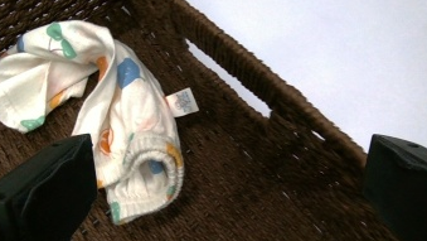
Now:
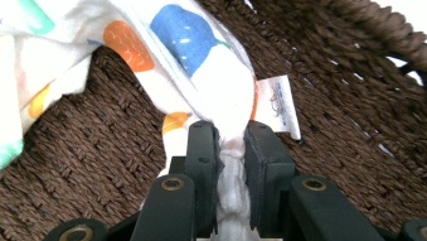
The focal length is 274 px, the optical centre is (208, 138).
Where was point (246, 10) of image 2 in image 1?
[179, 72]
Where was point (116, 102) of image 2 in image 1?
hidden
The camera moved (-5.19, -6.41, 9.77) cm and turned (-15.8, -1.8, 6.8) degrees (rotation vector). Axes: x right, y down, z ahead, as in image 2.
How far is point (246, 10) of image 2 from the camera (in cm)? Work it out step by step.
Match in image 1: (179, 72)
Lens distortion: small
Without the rotation = (179, 72) rotated by (15.8, 1.8, -6.8) degrees = (172, -11)
Shift in x = 172 - 246 = -74 px
Pixels from centre = 172 - 208 = -36 px
Depth = (focal length * move right - pixels from centre * move ahead) / shift = (274 * (-5.19) - (-36) * 9.77) / (-74) = (-1422.06 - (-351.72)) / (-74) = -1070.34 / (-74) = 14.5 cm
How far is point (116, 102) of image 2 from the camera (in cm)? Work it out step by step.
Match in image 1: hidden, so can't triangulate
Depth ≈ 14.8 cm
